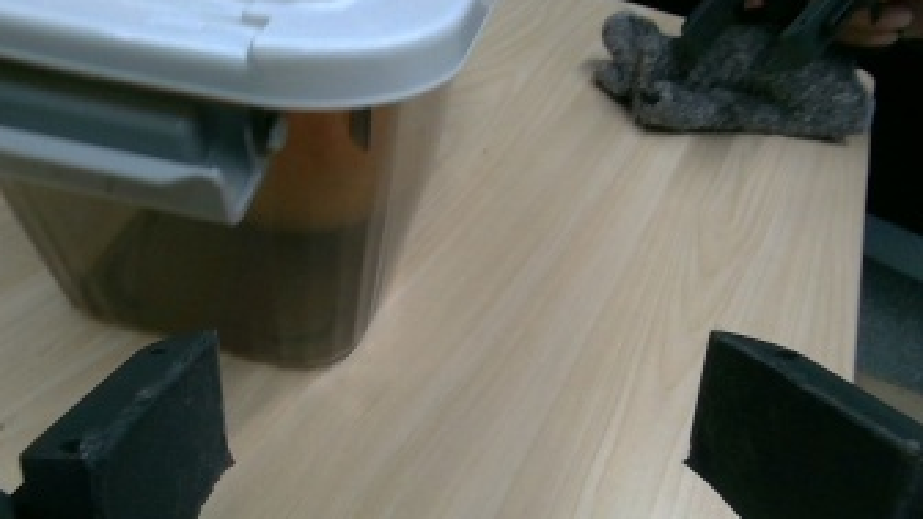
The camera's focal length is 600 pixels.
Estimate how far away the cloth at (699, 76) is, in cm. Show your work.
Actual size: about 17.1 cm
Edge pixels: (601, 66), (868, 94)
Apparent size = sqrt((868 - 601)^2 + (94 - 66)^2) = 268 px
Depth = focal length * actual size / apparent size = 600 * 17.1 / 268 = 38.3 cm
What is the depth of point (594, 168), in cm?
35.0
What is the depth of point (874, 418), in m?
0.069
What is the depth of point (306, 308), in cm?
20.2
